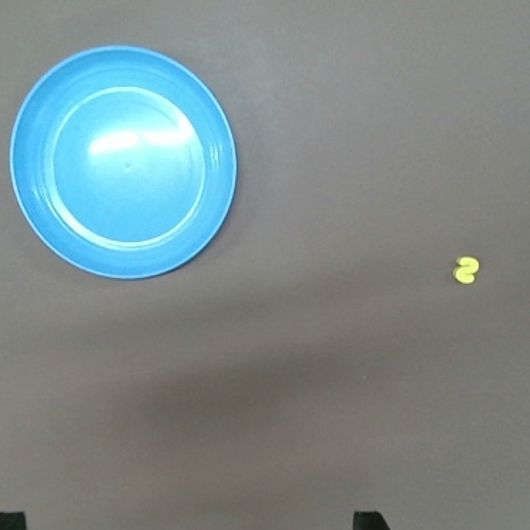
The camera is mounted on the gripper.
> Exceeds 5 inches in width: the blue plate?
Yes
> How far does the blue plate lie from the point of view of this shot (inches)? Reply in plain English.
That's 19.3 inches.
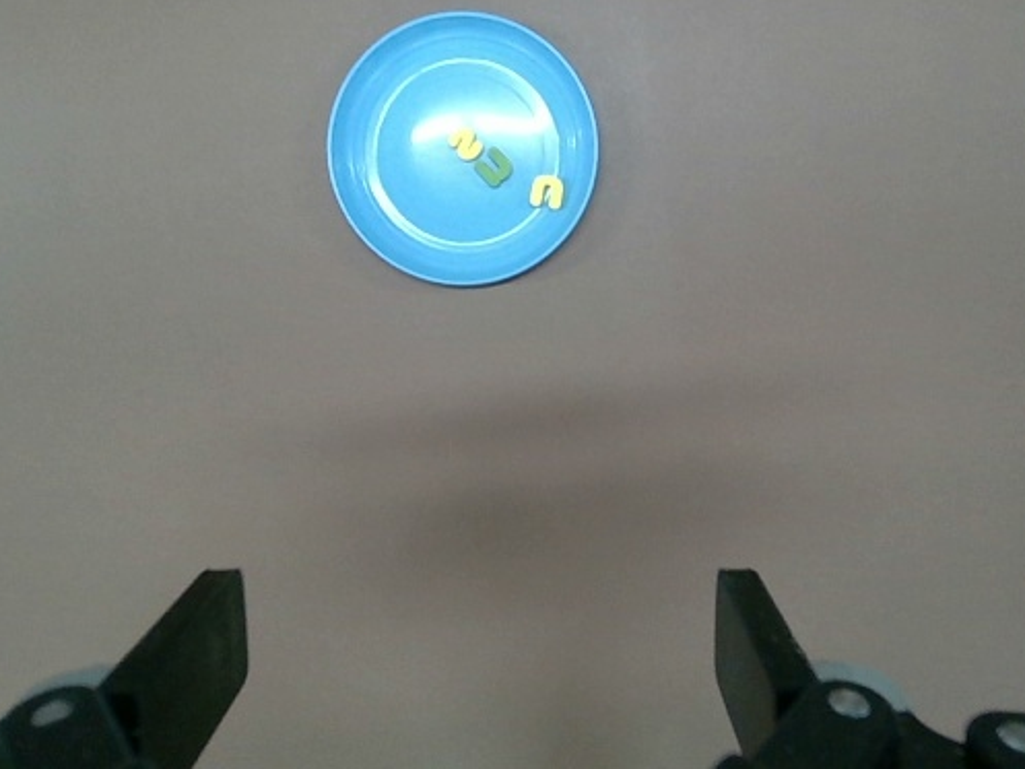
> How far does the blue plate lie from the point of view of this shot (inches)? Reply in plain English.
That's 23.3 inches.
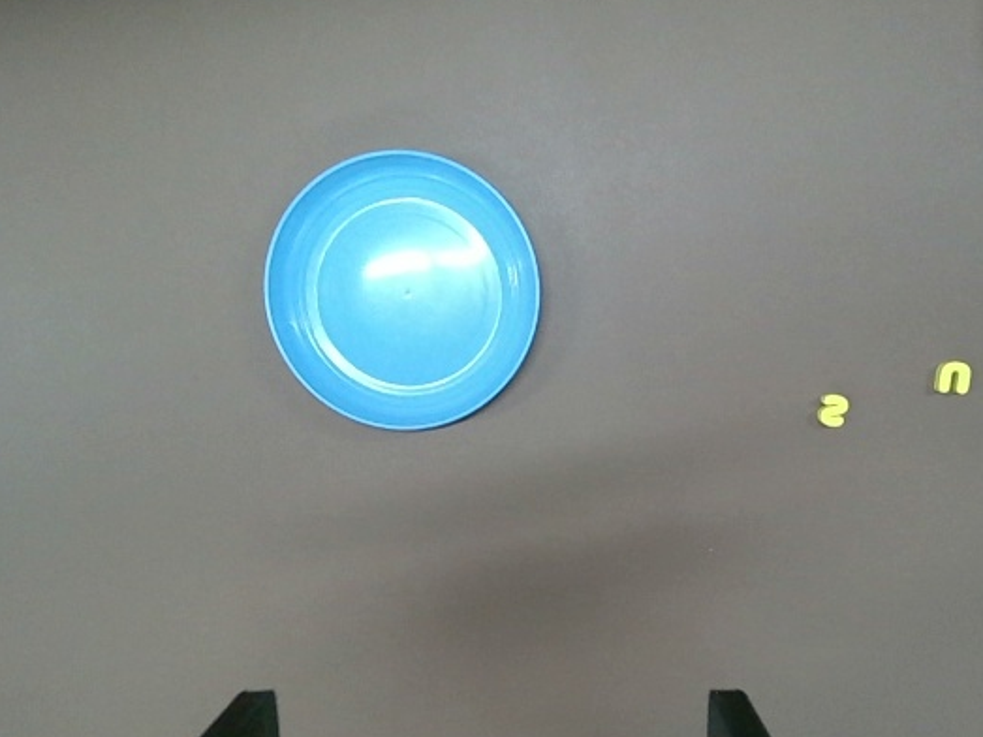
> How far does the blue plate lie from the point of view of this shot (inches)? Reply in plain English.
That's 20.9 inches.
